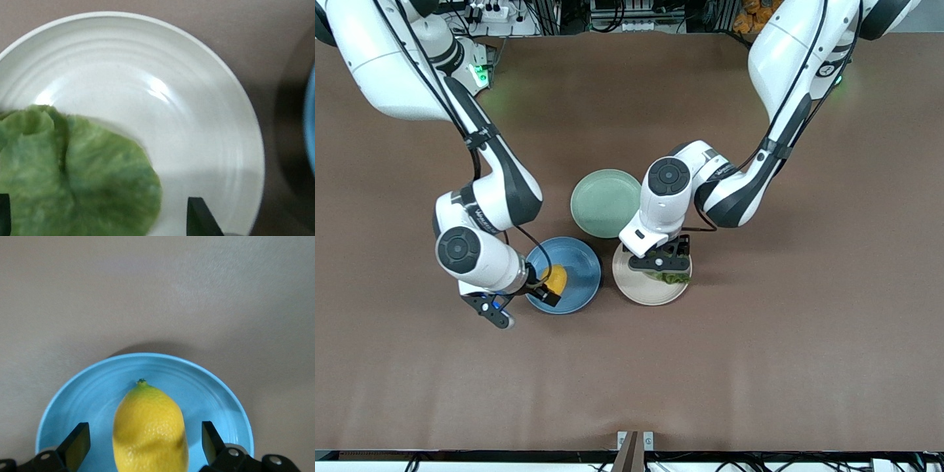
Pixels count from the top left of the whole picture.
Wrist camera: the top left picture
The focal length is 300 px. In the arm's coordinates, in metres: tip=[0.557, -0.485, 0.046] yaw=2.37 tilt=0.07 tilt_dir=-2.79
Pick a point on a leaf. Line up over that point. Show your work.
Leaf: at (73, 187)
Spot straight below the gripper: (100, 190)
Offset right in the picture ≈ -0.018 m
Offset up in the picture ≈ 0.002 m
Picture right, in the arm's axes = (cos(yaw), sin(yaw)) = (cos(2.37), sin(2.37)) = (-0.717, 0.697)
Picture up, in the arm's axes = (-sin(yaw), cos(yaw)) = (-0.697, -0.717)
Move = offset right × picture right + offset up × picture up = -0.018 × (-0.717, 0.697) + 0.002 × (-0.697, -0.717) = (0.012, -0.014) m
New position = tip + move = (0.557, -0.485) + (0.012, -0.014) = (0.569, -0.499) m
Distance to move = √(0.012² + (-0.014)²) = 0.018 m
Lined up already (within 0.02 m)? 0.018 < 0.02, so yes
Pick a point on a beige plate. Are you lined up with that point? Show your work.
Beige plate: at (178, 102)
Spot straight below the gripper: (100, 190)
Offset right in the picture ≈ 0.054 m
Offset up in the picture ≈ 0.057 m
Picture right, in the arm's axes = (cos(yaw), sin(yaw)) = (cos(2.37), sin(2.37)) = (-0.717, 0.697)
Picture up, in the arm's axes = (-sin(yaw), cos(yaw)) = (-0.697, -0.717)
Move = offset right × picture right + offset up × picture up = 0.054 × (-0.717, 0.697) + 0.057 × (-0.697, -0.717) = (-0.078, -0.003) m
New position = tip + move = (0.557, -0.485) + (-0.078, -0.003) = (0.479, -0.488) m
Distance to move = √((-0.078)² + (-0.003)²) = 0.078 m
Lined up (within 0.02 m)? 0.078 ≥ 0.02, so no
